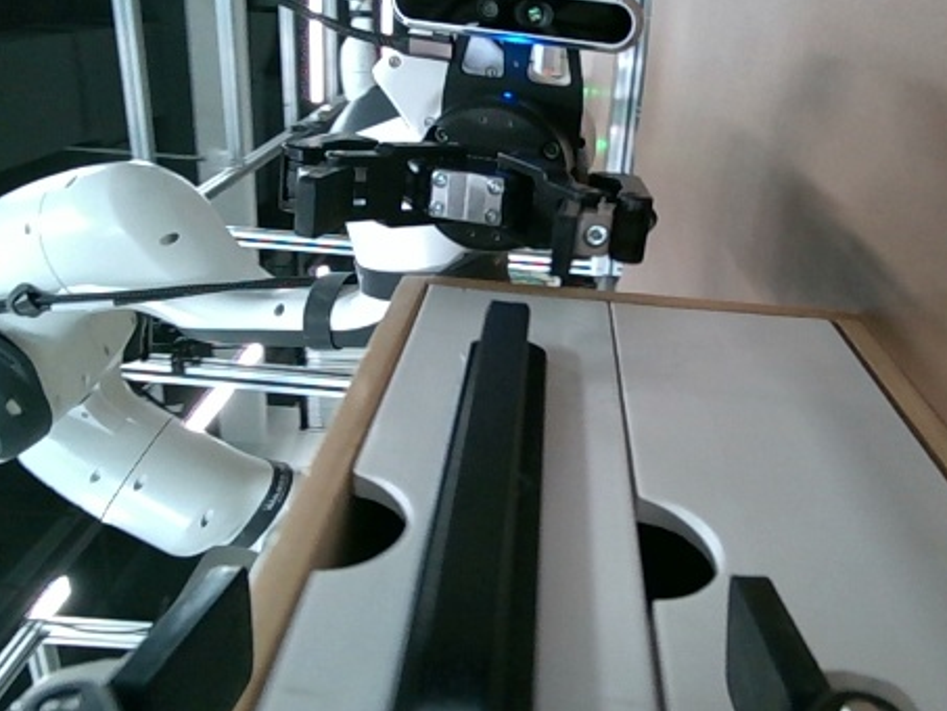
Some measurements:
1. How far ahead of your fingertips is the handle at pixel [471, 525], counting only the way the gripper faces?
0.9 centimetres
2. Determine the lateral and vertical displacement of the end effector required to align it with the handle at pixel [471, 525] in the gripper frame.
0.6 centimetres to the left, then 1.0 centimetres up
